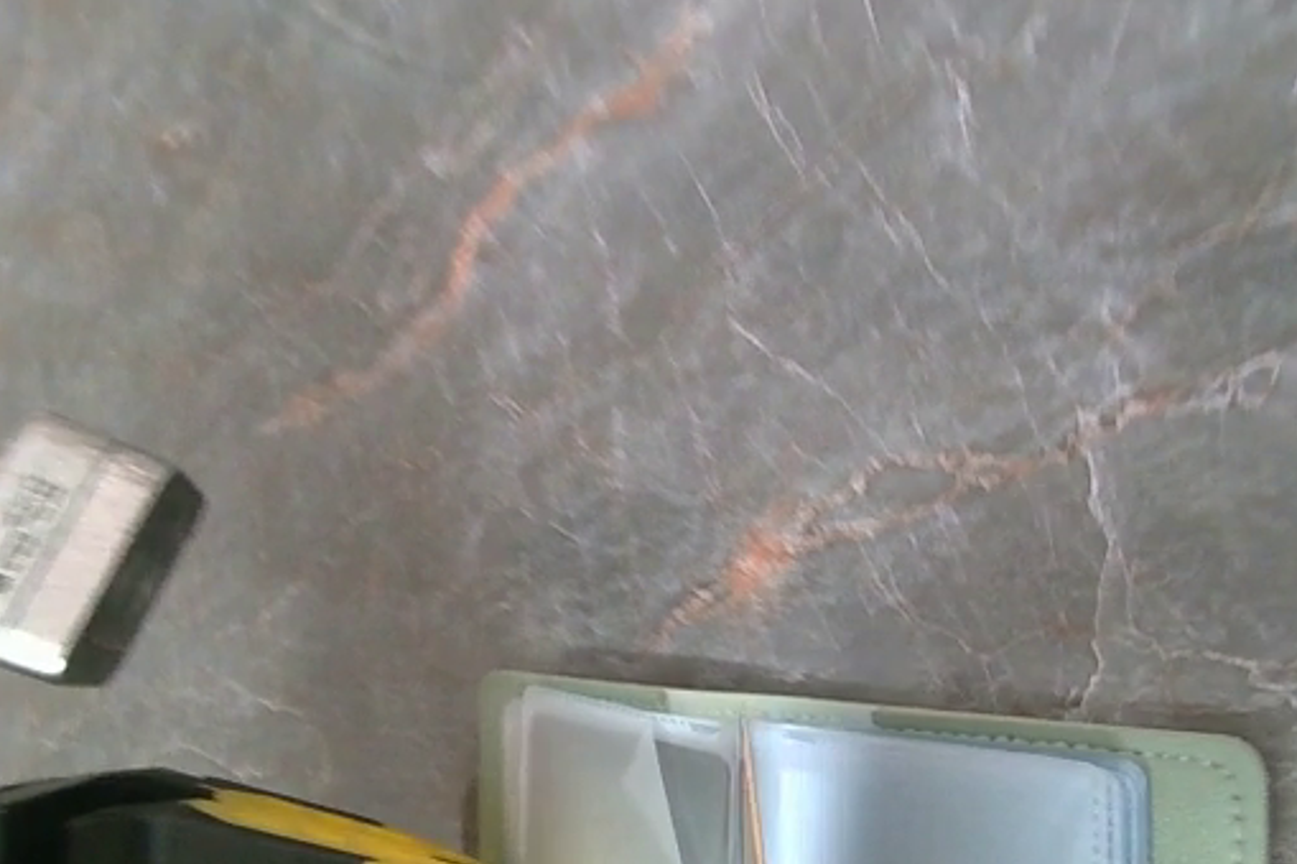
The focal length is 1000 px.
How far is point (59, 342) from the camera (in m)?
0.386
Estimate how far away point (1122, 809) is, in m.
0.137
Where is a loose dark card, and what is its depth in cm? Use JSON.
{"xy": [62, 551], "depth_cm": 16.8}
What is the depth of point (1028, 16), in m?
0.149
